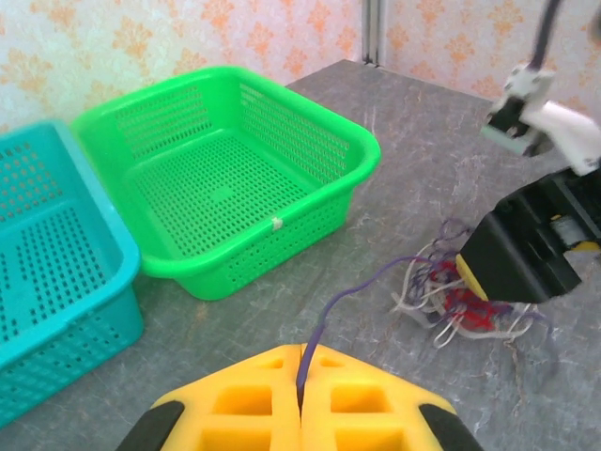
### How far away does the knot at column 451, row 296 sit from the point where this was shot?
32.2 centimeters

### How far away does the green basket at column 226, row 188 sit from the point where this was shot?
49.2 centimeters

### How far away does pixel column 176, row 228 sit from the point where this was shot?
44.5 centimeters

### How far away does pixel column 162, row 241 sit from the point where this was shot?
42.7 centimeters

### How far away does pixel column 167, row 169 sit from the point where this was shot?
54.2 centimeters

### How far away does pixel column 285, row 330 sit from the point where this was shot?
33.8 centimeters

